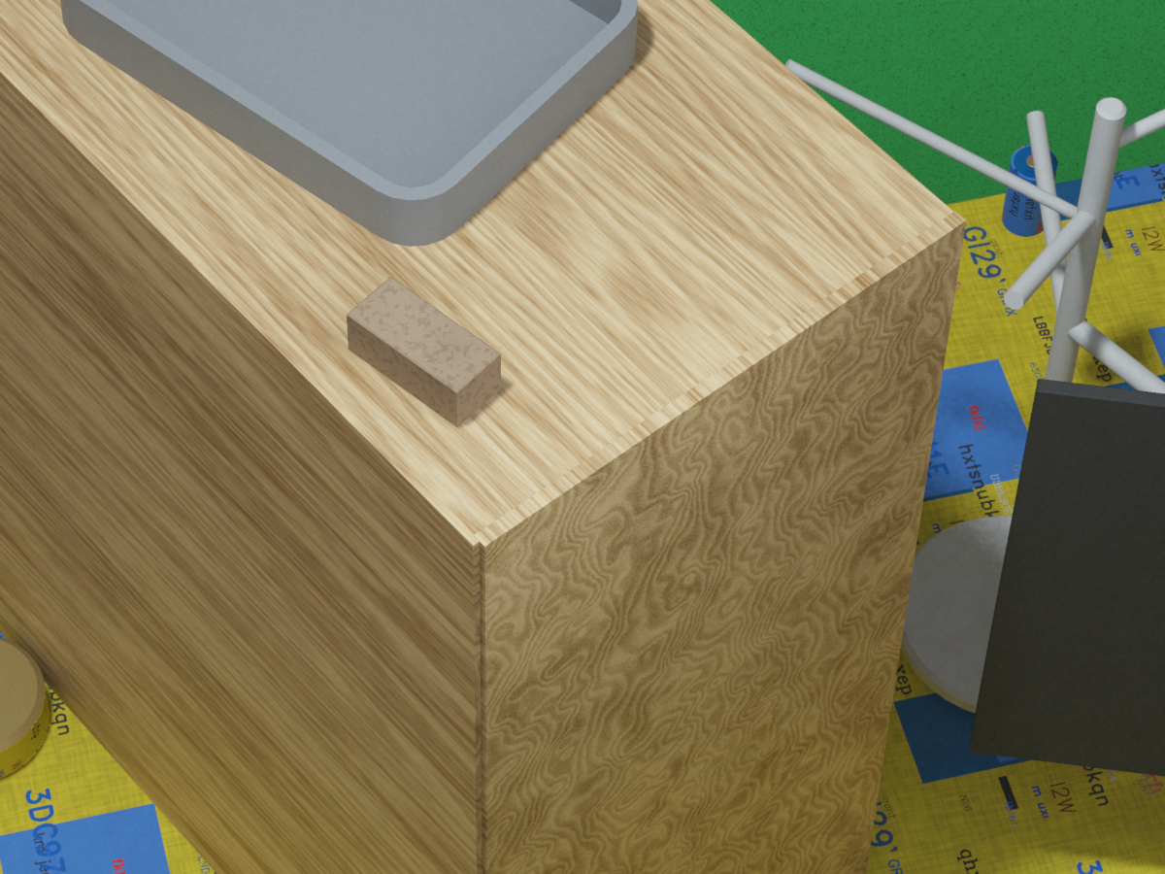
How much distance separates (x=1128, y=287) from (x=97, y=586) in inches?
29.04

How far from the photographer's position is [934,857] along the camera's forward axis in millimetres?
2180

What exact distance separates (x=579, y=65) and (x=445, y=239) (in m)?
0.100

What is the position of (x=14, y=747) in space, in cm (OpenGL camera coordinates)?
(-32.5, -17.7, -218.0)

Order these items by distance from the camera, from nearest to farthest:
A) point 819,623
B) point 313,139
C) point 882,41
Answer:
point 313,139 → point 819,623 → point 882,41

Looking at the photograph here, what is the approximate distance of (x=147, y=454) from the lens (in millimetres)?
1863

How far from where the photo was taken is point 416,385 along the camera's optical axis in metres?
1.621

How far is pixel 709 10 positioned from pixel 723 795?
0.418 m

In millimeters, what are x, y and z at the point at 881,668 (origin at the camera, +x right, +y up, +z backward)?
(154, -120, -1973)

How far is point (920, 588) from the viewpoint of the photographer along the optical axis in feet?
7.454

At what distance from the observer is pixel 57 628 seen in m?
2.156

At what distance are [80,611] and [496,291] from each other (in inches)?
20.56

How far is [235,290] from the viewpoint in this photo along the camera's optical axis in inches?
65.49

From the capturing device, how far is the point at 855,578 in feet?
6.143

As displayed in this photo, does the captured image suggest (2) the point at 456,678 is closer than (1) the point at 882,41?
Yes

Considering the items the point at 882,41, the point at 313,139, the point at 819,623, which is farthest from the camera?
the point at 882,41

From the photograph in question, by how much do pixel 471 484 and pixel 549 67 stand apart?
0.767ft

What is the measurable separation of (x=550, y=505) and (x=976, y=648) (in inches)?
27.48

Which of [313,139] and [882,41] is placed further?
[882,41]

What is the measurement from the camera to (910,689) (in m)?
2.247

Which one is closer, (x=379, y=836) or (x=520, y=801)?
(x=520, y=801)

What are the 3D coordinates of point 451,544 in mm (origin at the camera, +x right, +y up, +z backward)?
(-55, -45, -1604)

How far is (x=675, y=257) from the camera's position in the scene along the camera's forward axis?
5.507 ft
